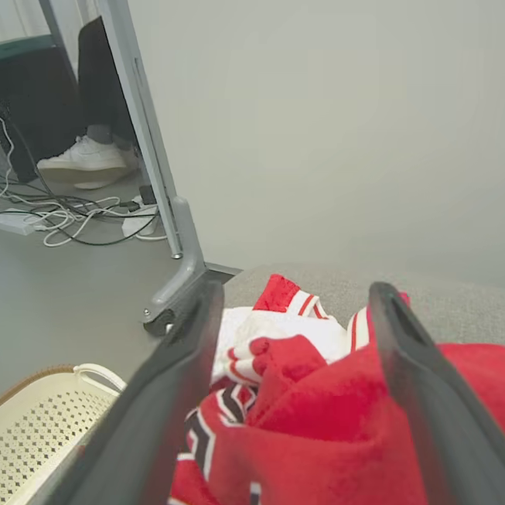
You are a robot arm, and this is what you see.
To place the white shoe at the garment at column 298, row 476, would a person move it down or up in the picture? down
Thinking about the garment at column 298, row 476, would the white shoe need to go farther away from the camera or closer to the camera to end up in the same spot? closer
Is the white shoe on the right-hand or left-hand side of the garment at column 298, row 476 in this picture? left
